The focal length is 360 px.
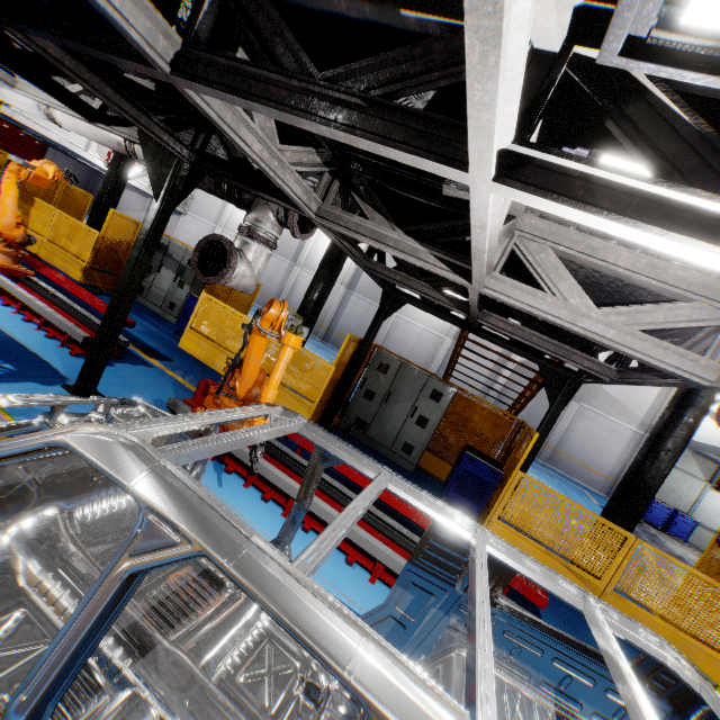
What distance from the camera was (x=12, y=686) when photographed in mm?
1706

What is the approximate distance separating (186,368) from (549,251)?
23.5ft

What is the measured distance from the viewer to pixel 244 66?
196 cm

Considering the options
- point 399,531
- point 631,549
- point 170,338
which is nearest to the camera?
point 399,531

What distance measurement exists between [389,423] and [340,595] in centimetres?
499

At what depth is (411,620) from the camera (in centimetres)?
242

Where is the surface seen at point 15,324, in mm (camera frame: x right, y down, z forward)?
(-5653, -581, 5902)

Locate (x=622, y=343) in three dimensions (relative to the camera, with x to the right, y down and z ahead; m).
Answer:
(2.26, -0.14, 3.10)

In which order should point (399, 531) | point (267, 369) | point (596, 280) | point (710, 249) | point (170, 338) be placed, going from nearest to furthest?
point (710, 249)
point (596, 280)
point (399, 531)
point (267, 369)
point (170, 338)

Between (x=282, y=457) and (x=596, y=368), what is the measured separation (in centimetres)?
459

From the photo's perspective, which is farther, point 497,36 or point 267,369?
point 267,369

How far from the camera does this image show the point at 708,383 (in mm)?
2871

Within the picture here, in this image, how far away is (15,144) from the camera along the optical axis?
28.2 m

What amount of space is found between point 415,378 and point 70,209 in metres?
13.4

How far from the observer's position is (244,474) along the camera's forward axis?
4836 millimetres

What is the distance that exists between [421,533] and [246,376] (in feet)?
12.3

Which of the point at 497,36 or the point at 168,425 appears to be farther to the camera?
the point at 168,425

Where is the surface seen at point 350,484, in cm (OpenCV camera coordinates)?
(-17, 217, 627)

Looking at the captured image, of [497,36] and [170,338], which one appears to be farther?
[170,338]

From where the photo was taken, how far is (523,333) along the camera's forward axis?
17.2 ft

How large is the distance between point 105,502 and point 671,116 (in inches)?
158

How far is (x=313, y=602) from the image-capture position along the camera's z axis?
1029mm

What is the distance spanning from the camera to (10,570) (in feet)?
6.93
